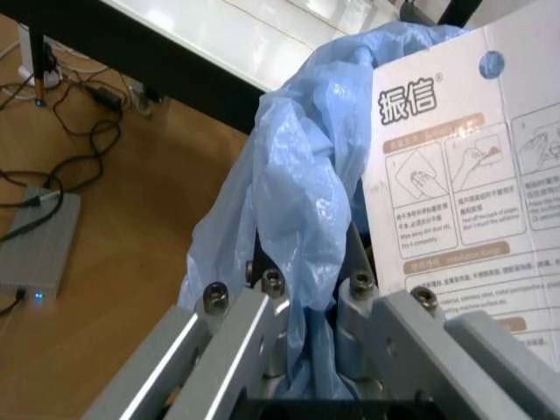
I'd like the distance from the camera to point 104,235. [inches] Its depth is about 35.7 inches.
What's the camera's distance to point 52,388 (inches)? I'd estimate 26.4 inches.
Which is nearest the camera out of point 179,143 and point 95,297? Point 95,297 is nearer.
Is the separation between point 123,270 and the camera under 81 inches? yes
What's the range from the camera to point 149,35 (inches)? Point 149,35 sits about 8.0 inches away.
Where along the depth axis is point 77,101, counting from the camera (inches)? I'd say 44.2 inches.
